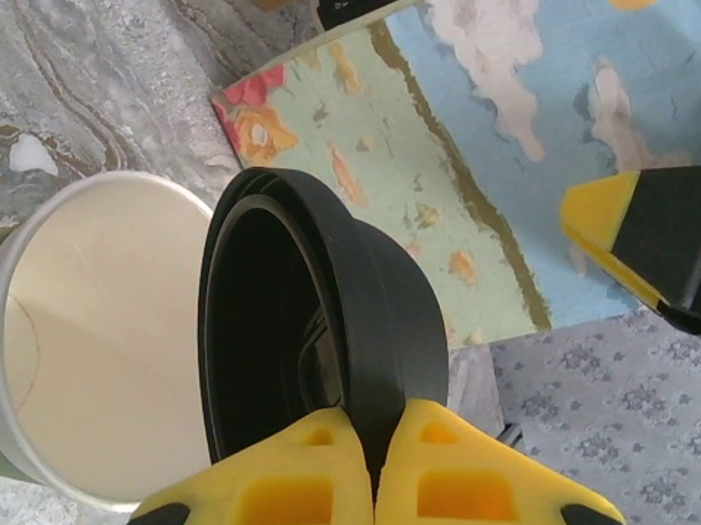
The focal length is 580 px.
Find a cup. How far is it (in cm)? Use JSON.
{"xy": [40, 351], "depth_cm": 23.5}
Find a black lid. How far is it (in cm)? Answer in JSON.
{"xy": [329, 276], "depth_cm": 9.0}
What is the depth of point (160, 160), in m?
0.316
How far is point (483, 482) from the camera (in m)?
0.069
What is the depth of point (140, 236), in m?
0.188
